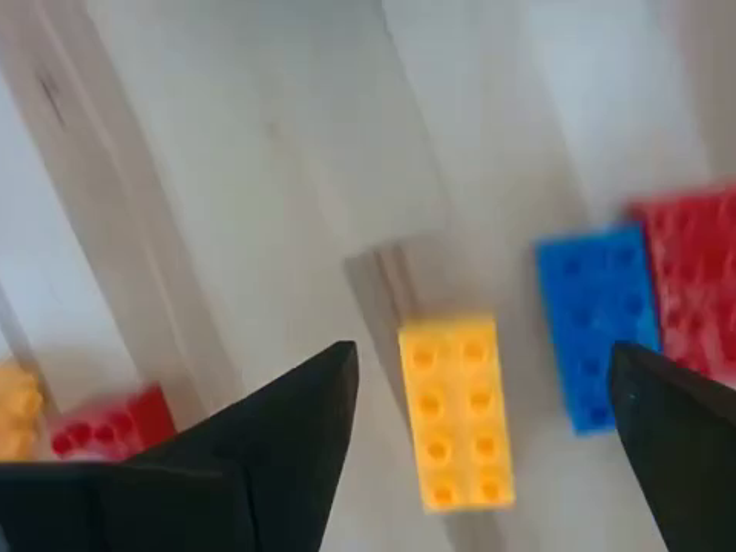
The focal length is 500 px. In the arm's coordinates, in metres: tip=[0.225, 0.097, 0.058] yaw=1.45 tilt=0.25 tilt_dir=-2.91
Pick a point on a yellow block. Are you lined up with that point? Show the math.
Yellow block: pixel (450, 351)
Spot straight below the gripper: (485, 318)
Offset right in the picture ≈ -0.012 m
Offset up in the picture ≈ -0.010 m
Picture right, in the arm's axes = (cos(yaw), sin(yaw)) = (cos(1.45), sin(1.45)) = (0.121, 0.993)
Picture up, in the arm's axes = (-sin(yaw), cos(yaw)) = (-0.993, 0.121)
Move = offset right * picture right + offset up * picture up = -0.012 * (0.121, 0.993) + (-0.010) * (-0.993, 0.121) = (0.008, -0.013) m
Goal = tip + move = (0.225, 0.097) + (0.008, -0.013) = (0.233, 0.084) m
Length of the move = sqrt(0.008^2 + (-0.013)^2) = 0.015 m
Lined up (within 0.02 m)? 0.015 < 0.02, so yes
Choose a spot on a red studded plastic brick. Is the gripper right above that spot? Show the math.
Red studded plastic brick: pixel (698, 221)
Spot straight below the gripper: (485, 318)
Offset right in the picture ≈ 0.064 m
Offset up in the picture ≈ 0.032 m
Picture right, in the arm's axes = (cos(yaw), sin(yaw)) = (cos(1.45), sin(1.45)) = (0.121, 0.993)
Picture up, in the arm's axes = (-sin(yaw), cos(yaw)) = (-0.993, 0.121)
Move = offset right * picture right + offset up * picture up = 0.064 * (0.121, 0.993) + 0.032 * (-0.993, 0.121) = (-0.024, 0.067) m
Goal = tip + move = (0.225, 0.097) + (-0.024, 0.067) = (0.201, 0.164) m
Length of the move = sqrt((-0.024)^2 + 0.067^2) = 0.071 m
Lined up (within 0.02 m)? 0.071 >= 0.02, so no
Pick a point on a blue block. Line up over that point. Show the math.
Blue block: pixel (592, 267)
Spot straight below the gripper: (485, 318)
Offset right in the picture ≈ 0.032 m
Offset up in the picture ≈ 0.018 m
Picture right, in the arm's axes = (cos(yaw), sin(yaw)) = (cos(1.45), sin(1.45)) = (0.121, 0.993)
Picture up, in the arm's axes = (-sin(yaw), cos(yaw)) = (-0.993, 0.121)
Move = offset right * picture right + offset up * picture up = 0.032 * (0.121, 0.993) + 0.018 * (-0.993, 0.121) = (-0.014, 0.034) m
Goal = tip + move = (0.225, 0.097) + (-0.014, 0.034) = (0.211, 0.131) m
Length of the move = sqrt((-0.014)^2 + 0.034^2) = 0.037 m
Lined up already (within 0.02 m)? 0.037 >= 0.02, so no
